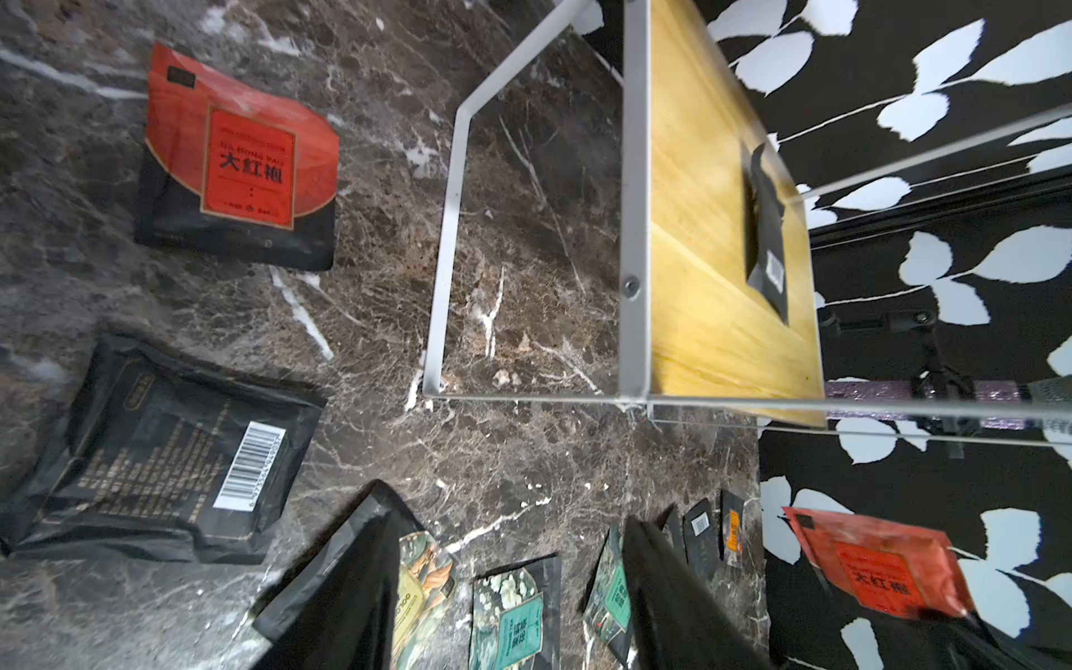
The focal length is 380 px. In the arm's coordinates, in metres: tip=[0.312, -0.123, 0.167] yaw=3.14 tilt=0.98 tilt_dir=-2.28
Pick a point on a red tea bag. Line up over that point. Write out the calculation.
Red tea bag: at (888, 561)
Spot straight below the gripper: (330, 472)
Error right in the image: about 0.232 m
Error up in the image: about -0.049 m
Image right, in the arm's axes = (cos(yaw), sin(yaw)) = (cos(3.14), sin(3.14)) = (-1.000, 0.002)
Image up, in the arm's axes = (-sin(yaw), cos(yaw)) = (-0.002, -1.000)
Move = error right * image right + error up * image up = 0.232 * (-1.000, 0.002) + (-0.049) * (-0.002, -1.000) = (-0.232, 0.049) m
New position = tip + move = (0.312, -0.123) + (-0.232, 0.049) = (0.080, -0.074) m
Length of the move = sqrt((-0.232)^2 + 0.049^2) = 0.237 m
Lined up before the move (within 0.02 m)? 0.237 >= 0.02, so no
